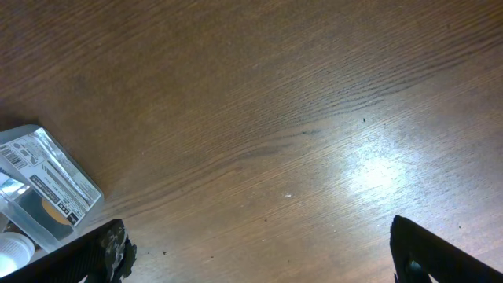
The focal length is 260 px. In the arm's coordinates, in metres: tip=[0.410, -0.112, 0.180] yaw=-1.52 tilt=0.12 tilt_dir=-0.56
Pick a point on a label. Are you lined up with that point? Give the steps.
Label: pixel (30, 152)
Going straight down, the gripper lands at: (238, 115)
Error right in the picture: about -0.188 m
Error up in the picture: about -0.022 m
Picture right, in the arm's axes = (cos(yaw), sin(yaw)) = (cos(-1.52), sin(-1.52)) = (0.051, -0.999)
Picture up, in the arm's axes = (-sin(yaw), cos(yaw)) = (0.999, 0.051)
Move = error right * picture right + error up * picture up = -0.188 * (0.051, -0.999) + (-0.022) * (0.999, 0.051) = (-0.032, 0.187) m
Goal = tip + move = (0.410, -0.112) + (-0.032, 0.187) = (0.378, 0.075) m
Distance to move = sqrt((-0.032)^2 + 0.187^2) = 0.190 m
Lined up (within 0.02 m)? 0.190 >= 0.02, so no
